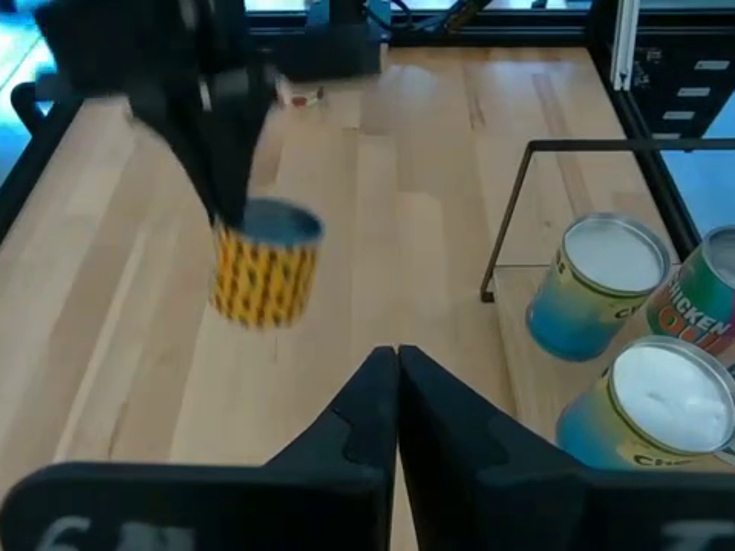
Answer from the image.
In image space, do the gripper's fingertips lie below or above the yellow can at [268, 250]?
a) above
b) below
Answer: b) below
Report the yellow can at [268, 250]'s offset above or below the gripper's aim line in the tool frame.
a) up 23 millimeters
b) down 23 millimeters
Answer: b) down 23 millimeters
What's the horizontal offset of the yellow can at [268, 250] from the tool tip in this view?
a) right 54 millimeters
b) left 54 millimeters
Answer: b) left 54 millimeters
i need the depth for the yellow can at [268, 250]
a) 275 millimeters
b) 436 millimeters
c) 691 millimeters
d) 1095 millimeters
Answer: a) 275 millimeters
